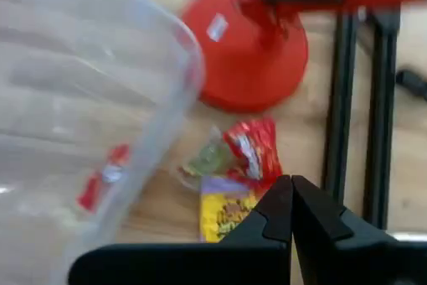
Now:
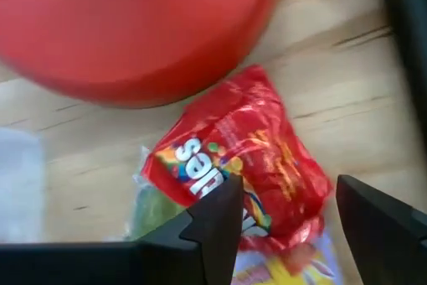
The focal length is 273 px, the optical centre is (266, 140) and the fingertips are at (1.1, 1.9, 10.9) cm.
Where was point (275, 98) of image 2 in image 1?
[274, 131]
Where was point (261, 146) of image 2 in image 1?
[267, 147]
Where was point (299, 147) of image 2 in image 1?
[276, 152]
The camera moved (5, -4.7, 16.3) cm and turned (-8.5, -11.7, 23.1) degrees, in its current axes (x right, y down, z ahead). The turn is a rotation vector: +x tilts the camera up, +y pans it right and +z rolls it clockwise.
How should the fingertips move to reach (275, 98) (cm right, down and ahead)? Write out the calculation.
In image 1: (274, 131)
Lens distortion: small
With the camera's turn undone = (274, 131) rotated by (8.5, 11.7, -23.1) degrees = (317, 76)
Disparity in x = 317 - 275 = 42 px
Pixels from centre = 317 - 266 = 51 px
Depth = (focal length × move right - pixels from centre × move ahead) / disparity = (273 × 5 - 51 × 16.3) / 42 = (1365 - 831.3) / 42 = 533.7 / 42 = 12.7 cm
Right of the camera = (x - centre x) × depth / focal length = (275 - 266) × 12.7 / 273 = 0.4 cm
Down from the camera = (y - centre y) × depth / focal length = (98 - 140) × 12.7 / 273 = -2.0 cm
Offset = (right, down, depth) - fingertips = (0.4, -2.0, 12.7) - (1.1, 1.9, 10.9) = (-0.7, -3.9, 1.8) cm
Between the fingers? no
